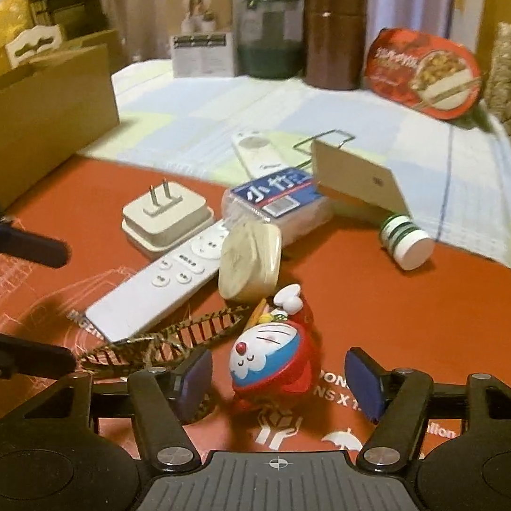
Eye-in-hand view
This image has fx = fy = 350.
To move the open cardboard box seen at <10, 132> off the picture by the shortest route, should it be slid right or left?

left

In image terms, which way, left or right, should the gripper shift to go from the white plug adapter over to the small green-and-white bottle seen at <404, 236>?

right

Making a collage where they overlap and the real depth order is kept, which of the Doraemon toy or the blue-labelled packet seen at <274, 201> goes behind?

the blue-labelled packet

A card covers exactly one half of the image, left or right. Which half must it be if the part of the open cardboard box seen at <10, 132> is showing?

right

If a second camera were placed far out along the first camera's view direction, facing back at it, which object would it see as closer, the small green-and-white bottle seen at <404, 236> or the Doraemon toy?

the small green-and-white bottle

If the white plug adapter slid steadily leftward across the picture while the Doraemon toy stayed put, would their side-to-side gap shrink at first?

no

